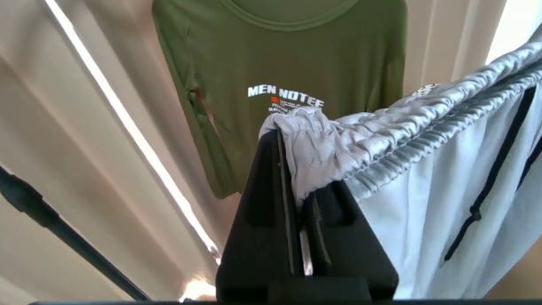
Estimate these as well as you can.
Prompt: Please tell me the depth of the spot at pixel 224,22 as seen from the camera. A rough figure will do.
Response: About 45 centimetres

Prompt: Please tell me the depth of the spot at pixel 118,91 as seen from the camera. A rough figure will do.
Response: About 53 centimetres

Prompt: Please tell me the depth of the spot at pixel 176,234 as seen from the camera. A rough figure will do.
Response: About 83 centimetres

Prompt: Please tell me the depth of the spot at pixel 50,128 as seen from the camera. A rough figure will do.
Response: About 55 centimetres

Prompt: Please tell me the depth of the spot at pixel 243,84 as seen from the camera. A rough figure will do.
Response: About 52 centimetres

